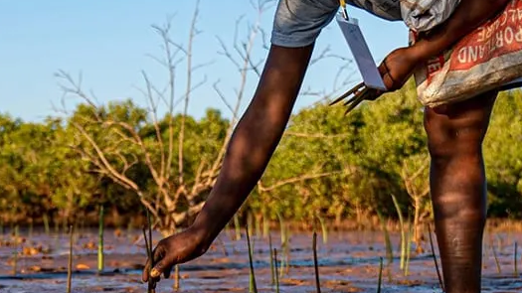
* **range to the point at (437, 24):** 9.0 feet
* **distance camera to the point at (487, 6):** 9.0 feet
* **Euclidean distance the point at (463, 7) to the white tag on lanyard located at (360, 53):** 0.9 feet
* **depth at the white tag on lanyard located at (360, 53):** 8.6 feet
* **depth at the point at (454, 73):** 9.5 feet
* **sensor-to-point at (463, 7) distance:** 9.0 feet
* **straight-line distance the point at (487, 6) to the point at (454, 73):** 0.6 feet
